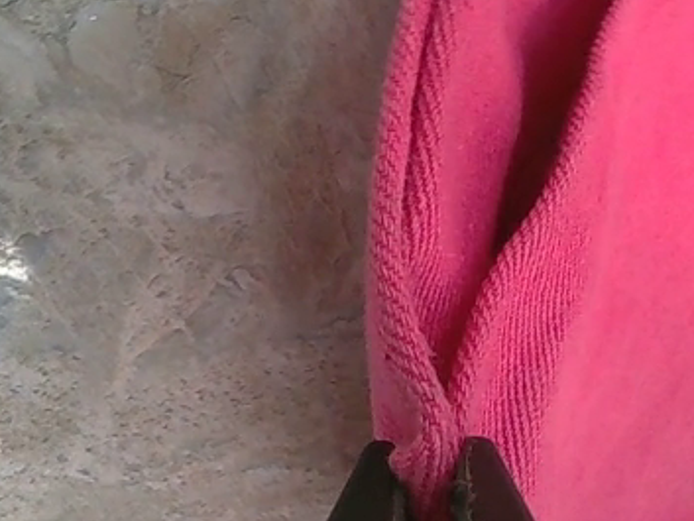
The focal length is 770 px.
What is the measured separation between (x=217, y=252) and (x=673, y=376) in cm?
15.9

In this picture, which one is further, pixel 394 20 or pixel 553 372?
pixel 553 372

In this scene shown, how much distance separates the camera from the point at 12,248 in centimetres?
12.7

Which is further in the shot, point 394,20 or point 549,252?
point 549,252

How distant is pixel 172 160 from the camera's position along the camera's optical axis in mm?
135

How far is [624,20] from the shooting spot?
0.17m

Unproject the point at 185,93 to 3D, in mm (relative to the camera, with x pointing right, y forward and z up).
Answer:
(-27, 131, 28)

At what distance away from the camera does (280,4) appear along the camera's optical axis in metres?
0.13

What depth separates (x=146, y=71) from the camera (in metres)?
0.13

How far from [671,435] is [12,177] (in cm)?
21.3

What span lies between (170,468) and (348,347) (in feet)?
0.14

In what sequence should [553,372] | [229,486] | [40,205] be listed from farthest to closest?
[553,372] > [229,486] > [40,205]

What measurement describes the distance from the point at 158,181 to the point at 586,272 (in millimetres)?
110

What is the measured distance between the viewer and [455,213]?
150 millimetres

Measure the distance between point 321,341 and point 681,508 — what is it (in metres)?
0.17

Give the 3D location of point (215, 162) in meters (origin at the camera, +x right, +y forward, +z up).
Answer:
(-0.023, 0.139, 0.018)

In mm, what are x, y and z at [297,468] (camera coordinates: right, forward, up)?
(-11, 178, -47)

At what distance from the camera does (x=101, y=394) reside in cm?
14.5

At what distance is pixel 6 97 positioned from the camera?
0.386 ft

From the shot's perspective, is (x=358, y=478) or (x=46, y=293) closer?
(x=358, y=478)

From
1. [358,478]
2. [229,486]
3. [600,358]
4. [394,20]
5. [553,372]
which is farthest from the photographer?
[600,358]

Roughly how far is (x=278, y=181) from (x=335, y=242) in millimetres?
20

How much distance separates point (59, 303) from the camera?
13.4 cm
